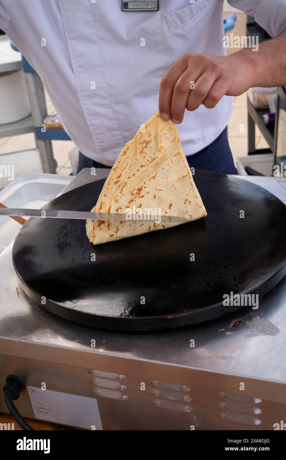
Tip to tip, the appliance control label at (64, 408) measures about 0.095 meters.
The span of the folded crepe at (147, 184) from edge to edge is 0.191 meters.
The black power cord at (13, 395) appears at a camera distance of 0.826 meters.
